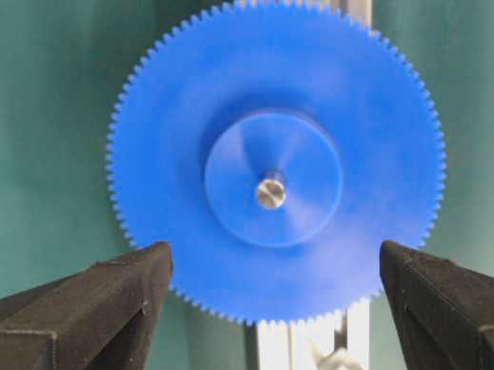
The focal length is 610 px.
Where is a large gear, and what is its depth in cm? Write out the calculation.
Pixel: (286, 90)
Opposite edges: (109, 169), (443, 155)
Size in the image = √((443 − 109)² + (169 − 155)²) = 334 px
Physical size ≈ 15.0 cm
Distance from the camera = focal length × physical size / size in the image = 610 × 15.0 / 334 = 27.4 cm
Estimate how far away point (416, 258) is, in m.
0.141
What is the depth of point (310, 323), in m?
0.323
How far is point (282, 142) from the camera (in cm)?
25.8
